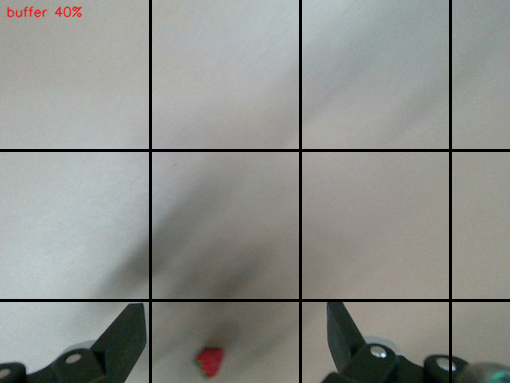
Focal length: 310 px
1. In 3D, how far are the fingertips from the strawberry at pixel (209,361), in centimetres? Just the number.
25.4
